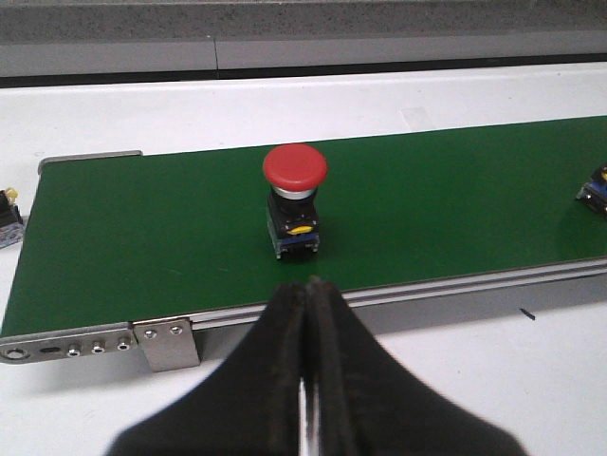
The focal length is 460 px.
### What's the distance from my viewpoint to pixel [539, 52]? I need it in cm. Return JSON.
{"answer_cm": 62.8}

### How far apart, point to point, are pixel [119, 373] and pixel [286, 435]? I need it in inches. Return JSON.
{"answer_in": 12.2}

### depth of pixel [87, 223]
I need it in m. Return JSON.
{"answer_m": 0.332}

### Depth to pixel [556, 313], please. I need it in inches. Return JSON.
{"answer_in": 15.1}

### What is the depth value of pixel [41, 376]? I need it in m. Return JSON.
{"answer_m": 0.328}

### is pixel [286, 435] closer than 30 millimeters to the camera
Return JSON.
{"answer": false}

